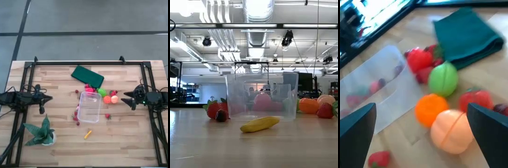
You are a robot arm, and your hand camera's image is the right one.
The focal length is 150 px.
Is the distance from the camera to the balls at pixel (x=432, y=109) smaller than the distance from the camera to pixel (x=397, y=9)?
Yes

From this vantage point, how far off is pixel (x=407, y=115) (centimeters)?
28.4 centimeters

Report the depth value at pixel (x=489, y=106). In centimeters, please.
19.7 centimeters

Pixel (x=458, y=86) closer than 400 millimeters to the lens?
Yes

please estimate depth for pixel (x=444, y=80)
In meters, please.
0.246 meters

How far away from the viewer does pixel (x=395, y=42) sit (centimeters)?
55.1 centimeters

